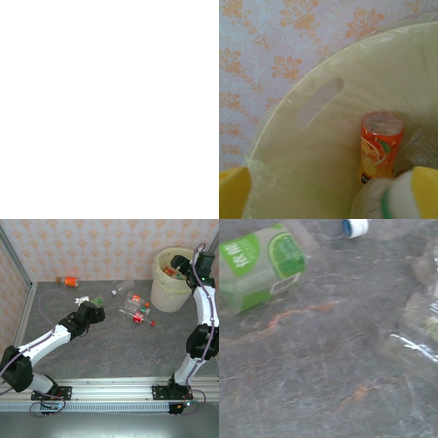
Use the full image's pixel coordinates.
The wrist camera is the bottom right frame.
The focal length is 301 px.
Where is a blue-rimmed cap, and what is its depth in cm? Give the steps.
Location: (356, 223)
Edges: (343, 229), (368, 219)
Span in the image = sqrt((368 - 343)^2 + (229 - 219)^2) = 27 px
Physical span: about 3.2 cm
Distance = focal length * physical span / span in the image = 301 * 3.2 / 27 = 35.7 cm
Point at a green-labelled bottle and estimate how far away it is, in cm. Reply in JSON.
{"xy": [240, 273], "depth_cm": 25.9}
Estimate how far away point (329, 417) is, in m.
0.285
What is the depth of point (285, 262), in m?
0.277
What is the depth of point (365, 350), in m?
0.326
